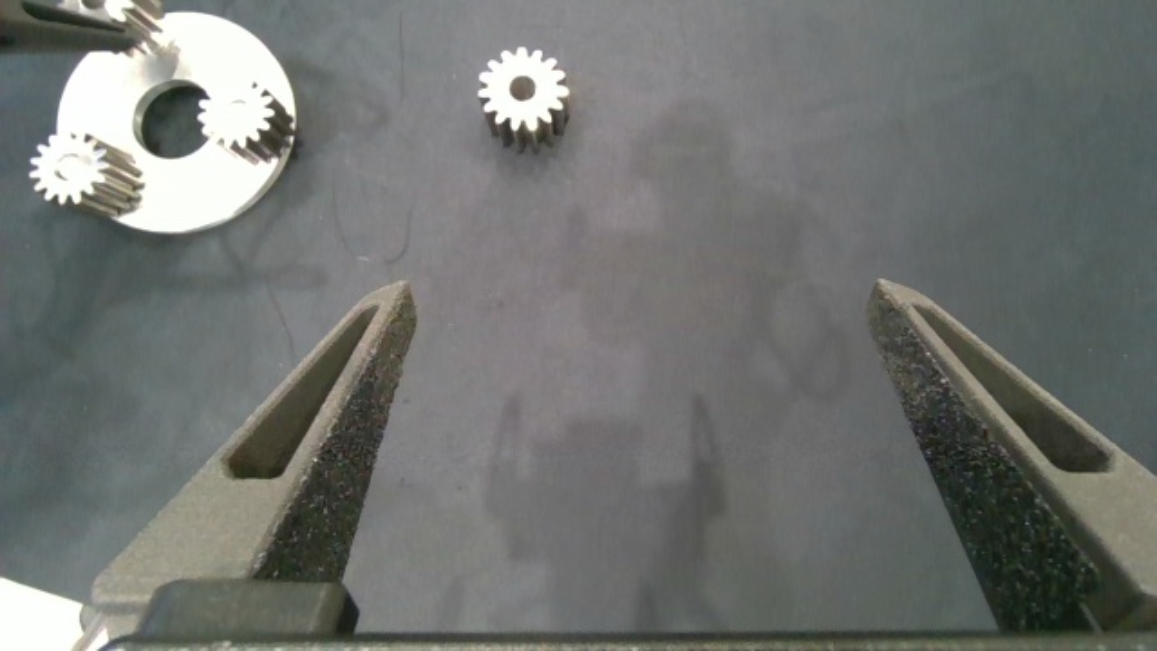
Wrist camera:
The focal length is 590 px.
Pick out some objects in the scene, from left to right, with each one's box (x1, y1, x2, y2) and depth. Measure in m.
- small metal gear: [31, 134, 143, 217], 0.316 m
- small metal gear: [199, 85, 295, 163], 0.318 m
- small metal gear: [479, 47, 569, 152], 0.342 m

